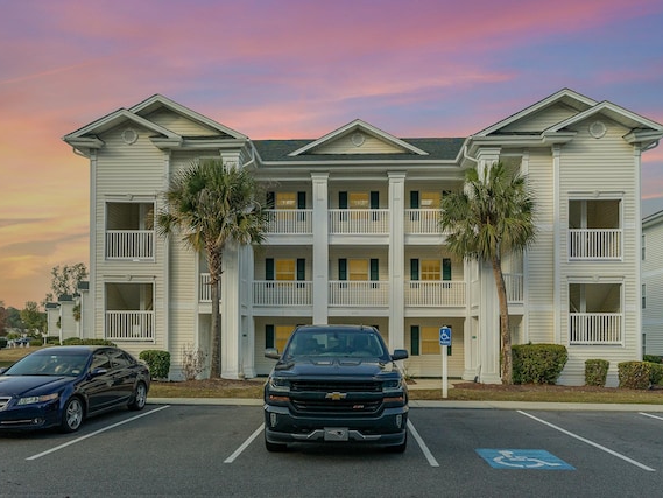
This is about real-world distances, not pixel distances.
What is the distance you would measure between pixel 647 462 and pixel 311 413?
5.06m

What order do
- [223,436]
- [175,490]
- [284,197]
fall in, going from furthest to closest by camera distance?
[284,197], [223,436], [175,490]

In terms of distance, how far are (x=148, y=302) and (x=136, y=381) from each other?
36.9ft

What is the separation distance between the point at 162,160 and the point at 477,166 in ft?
37.7

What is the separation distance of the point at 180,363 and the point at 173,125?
8.78 m

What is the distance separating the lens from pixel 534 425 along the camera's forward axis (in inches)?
516

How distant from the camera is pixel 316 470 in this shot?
28.1 feet

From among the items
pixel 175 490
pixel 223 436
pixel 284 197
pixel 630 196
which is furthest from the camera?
pixel 284 197

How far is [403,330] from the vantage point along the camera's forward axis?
84.4ft

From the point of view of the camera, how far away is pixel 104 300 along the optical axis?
76.8 ft

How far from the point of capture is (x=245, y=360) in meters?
24.8

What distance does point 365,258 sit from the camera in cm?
2742

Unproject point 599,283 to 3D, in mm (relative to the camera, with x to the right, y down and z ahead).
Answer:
(9780, 1276, 23739)

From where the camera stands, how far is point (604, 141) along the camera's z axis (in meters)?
23.1

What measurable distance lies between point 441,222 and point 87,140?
1282 cm

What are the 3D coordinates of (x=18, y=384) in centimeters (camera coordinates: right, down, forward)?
(-538, 232, 1106)

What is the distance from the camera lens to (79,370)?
39.6ft

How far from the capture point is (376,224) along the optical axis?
84.0 ft

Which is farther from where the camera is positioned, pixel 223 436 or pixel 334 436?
pixel 223 436

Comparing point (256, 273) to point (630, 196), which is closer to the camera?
point (630, 196)

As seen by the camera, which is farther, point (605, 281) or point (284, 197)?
point (284, 197)

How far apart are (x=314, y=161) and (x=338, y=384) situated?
1685 cm

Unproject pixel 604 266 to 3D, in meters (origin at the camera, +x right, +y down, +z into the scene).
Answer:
(9.64, 0.62, 23.00)
